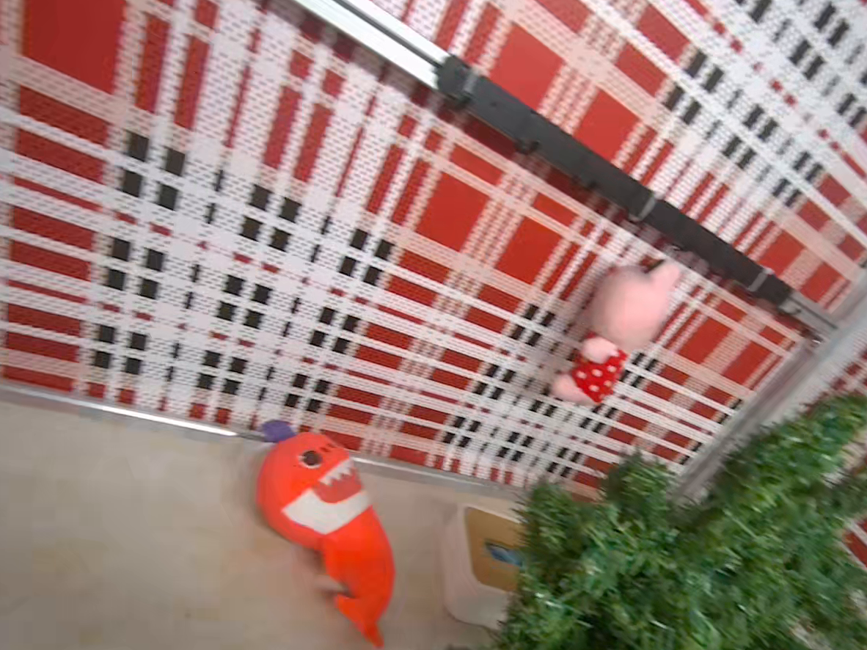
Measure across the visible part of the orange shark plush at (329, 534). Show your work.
Real size ≈ 24.6 cm
Edges: (277, 422), (381, 646)
Size in the image = √((381 - 277)² + (646 - 422)²) = 247 px
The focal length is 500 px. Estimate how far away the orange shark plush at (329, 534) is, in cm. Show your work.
Distance from the camera = focal length × real size / size in the image = 500 × 24.6 / 247 = 49.8 cm
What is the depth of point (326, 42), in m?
0.444
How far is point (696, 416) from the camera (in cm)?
89.7
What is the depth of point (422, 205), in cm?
55.7
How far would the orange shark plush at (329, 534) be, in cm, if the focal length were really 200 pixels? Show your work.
Distance from the camera = focal length × real size / size in the image = 200 × 24.6 / 247 = 19.9 cm
